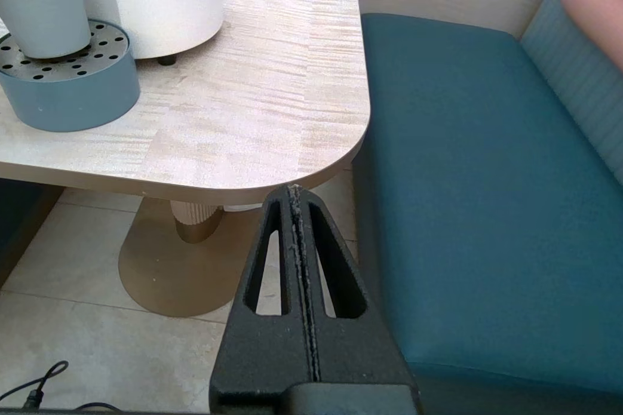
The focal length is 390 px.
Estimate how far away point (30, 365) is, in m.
0.870
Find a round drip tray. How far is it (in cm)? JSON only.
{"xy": [72, 91], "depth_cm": 31.5}
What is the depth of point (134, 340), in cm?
90.8
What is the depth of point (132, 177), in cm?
30.0
